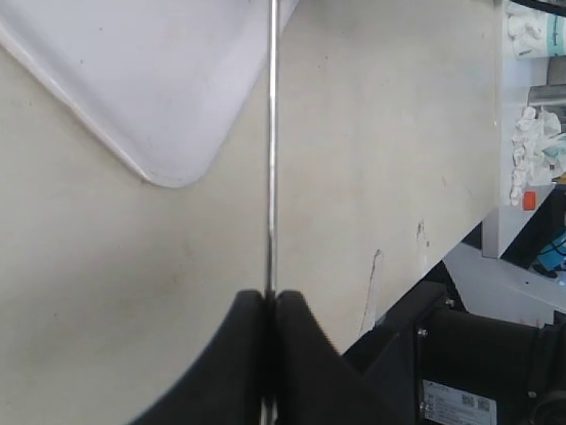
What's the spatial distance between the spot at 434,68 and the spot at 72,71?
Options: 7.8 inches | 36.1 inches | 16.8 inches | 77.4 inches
16.8 inches
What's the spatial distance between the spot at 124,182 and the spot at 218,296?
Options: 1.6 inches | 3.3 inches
3.3 inches
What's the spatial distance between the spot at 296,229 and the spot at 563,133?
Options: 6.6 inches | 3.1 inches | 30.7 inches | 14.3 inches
30.7 inches
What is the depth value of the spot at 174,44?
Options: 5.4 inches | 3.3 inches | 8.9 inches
8.9 inches
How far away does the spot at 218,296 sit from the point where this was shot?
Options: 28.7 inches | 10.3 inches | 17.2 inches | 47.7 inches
10.3 inches
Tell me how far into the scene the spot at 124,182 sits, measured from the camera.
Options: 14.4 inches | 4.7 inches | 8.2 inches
8.2 inches
